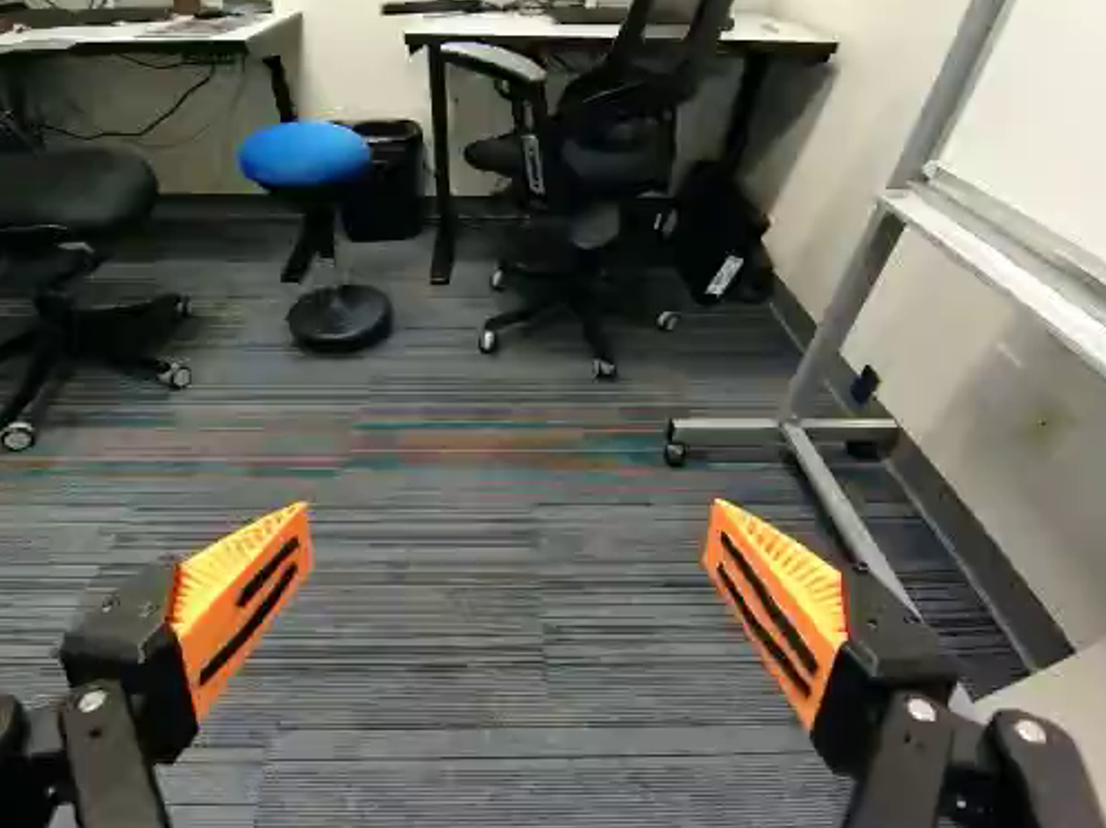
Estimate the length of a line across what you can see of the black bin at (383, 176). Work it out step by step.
Real span ≈ 45.5 cm
Opposite edges: (383, 121), (383, 239)
Span in the image = 239 - 121 = 118 px
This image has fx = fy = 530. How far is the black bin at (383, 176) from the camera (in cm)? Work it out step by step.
Distance = focal length × real span / span in the image = 530 × 45.5 / 118 = 204.4 cm
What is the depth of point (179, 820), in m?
0.79
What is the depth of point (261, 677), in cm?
94.6
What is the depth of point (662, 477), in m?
1.30
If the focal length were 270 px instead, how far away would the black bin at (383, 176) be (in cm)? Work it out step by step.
Distance = focal length × real span / span in the image = 270 × 45.5 / 118 = 104.1 cm
